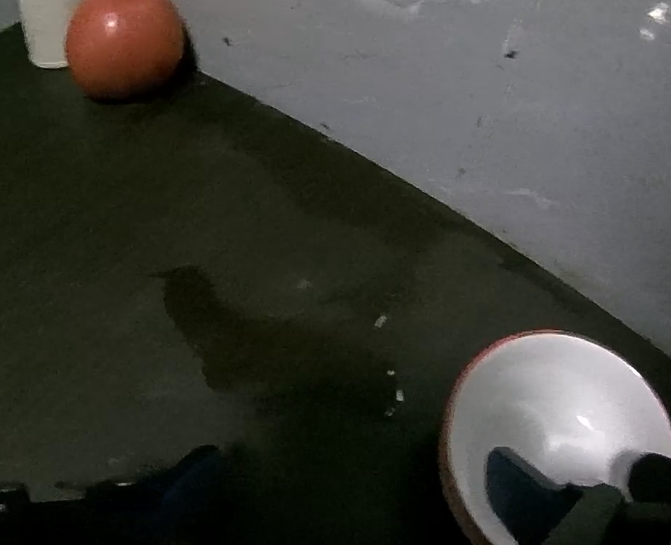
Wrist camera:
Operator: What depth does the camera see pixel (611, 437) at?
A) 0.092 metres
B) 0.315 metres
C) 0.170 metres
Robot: C) 0.170 metres
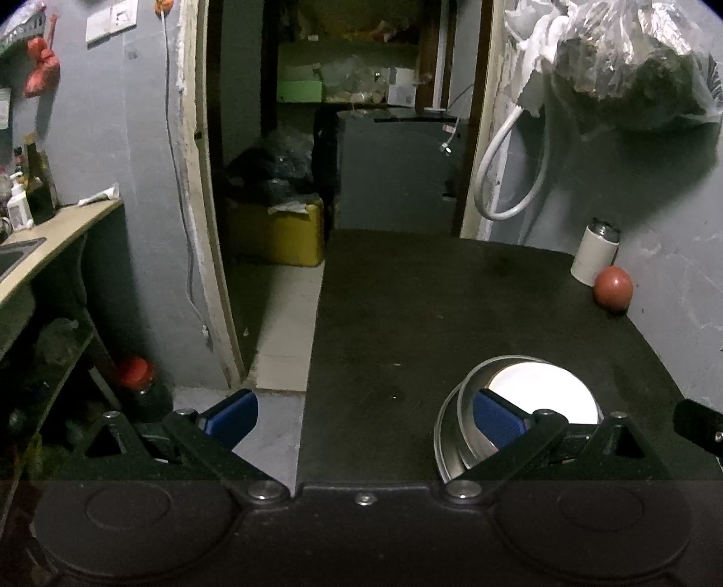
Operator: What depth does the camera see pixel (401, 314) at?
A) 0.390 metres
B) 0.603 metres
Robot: A) 0.390 metres
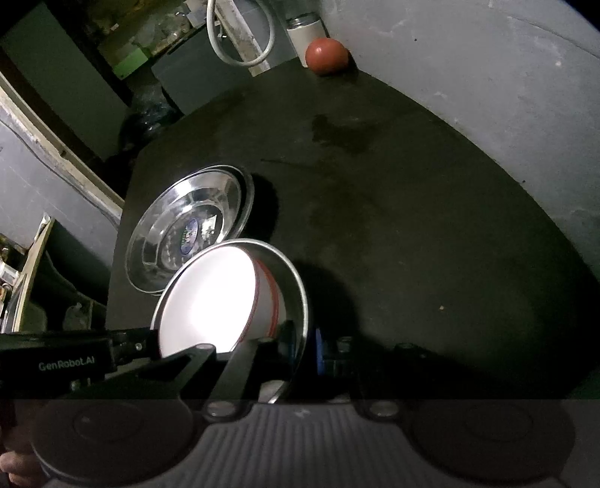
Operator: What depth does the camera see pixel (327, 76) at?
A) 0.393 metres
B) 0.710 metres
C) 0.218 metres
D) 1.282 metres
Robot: A) 0.393 metres
